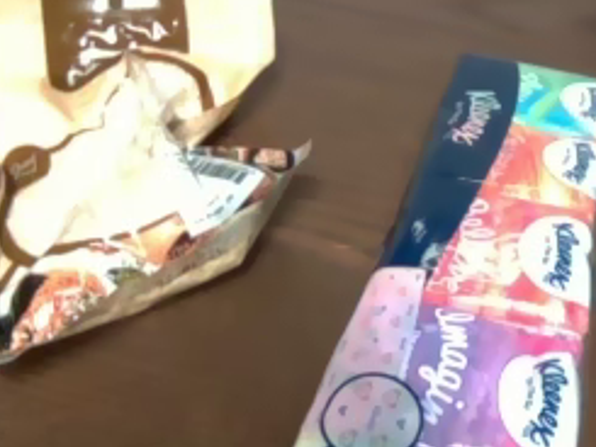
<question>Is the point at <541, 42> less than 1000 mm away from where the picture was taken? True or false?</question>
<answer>True</answer>
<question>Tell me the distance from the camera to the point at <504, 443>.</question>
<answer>It's 202 mm away.</answer>
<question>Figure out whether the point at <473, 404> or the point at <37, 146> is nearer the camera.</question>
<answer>the point at <473, 404></answer>
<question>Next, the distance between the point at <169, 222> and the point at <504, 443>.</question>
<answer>roughly 150 mm</answer>
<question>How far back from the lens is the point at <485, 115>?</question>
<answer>Around 306 mm.</answer>
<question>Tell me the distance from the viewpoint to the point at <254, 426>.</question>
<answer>Roughly 274 mm.</answer>
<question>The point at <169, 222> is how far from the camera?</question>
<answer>297 mm or so.</answer>
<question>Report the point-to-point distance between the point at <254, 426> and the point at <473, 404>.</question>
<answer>Around 91 mm.</answer>
